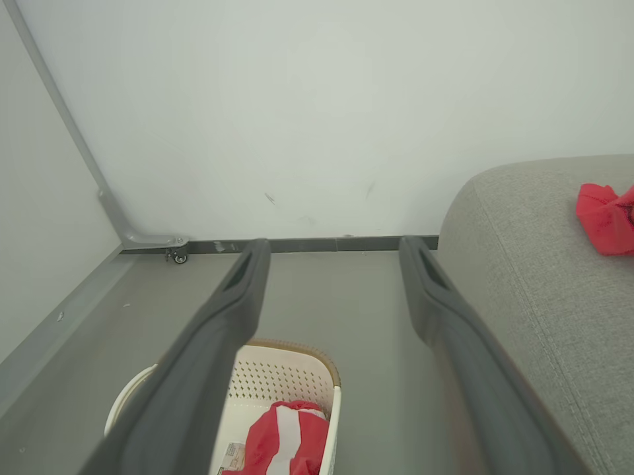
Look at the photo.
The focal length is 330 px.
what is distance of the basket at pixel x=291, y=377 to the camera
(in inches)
22.0 inches

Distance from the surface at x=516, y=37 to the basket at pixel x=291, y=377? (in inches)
29.4 inches

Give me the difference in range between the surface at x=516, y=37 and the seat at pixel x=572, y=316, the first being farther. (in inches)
13.1 inches

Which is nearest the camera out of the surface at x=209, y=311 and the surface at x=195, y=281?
the surface at x=209, y=311

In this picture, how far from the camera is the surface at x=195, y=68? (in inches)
28.9 inches

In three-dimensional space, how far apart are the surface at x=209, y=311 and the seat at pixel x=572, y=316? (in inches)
12.0 inches

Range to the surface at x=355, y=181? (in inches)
32.8 inches

